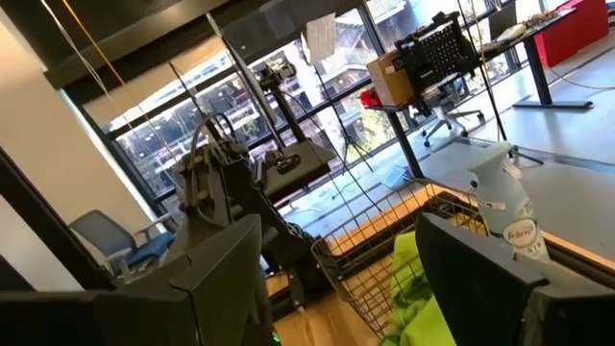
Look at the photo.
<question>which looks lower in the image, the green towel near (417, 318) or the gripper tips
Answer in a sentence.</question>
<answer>The green towel near (417, 318) is lower in the image.</answer>
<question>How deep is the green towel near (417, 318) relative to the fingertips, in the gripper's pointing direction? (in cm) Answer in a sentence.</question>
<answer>The approach-axis offset between the TCP and the green towel near (417, 318) is 24.6 centimetres.</answer>
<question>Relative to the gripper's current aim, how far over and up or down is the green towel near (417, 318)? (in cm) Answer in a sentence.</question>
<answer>Centering the claw on the green towel near (417, 318) means moving it 13.7 centimetres right and 29.5 centimetres down.</answer>
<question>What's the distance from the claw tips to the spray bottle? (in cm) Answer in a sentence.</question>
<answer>Measured at the fingertips, my distance to the spray bottle is 35.7 centimetres.</answer>
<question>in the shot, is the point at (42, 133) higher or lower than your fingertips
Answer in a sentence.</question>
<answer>In the shot, the point at (42, 133) appears higher than the fingertips.</answer>
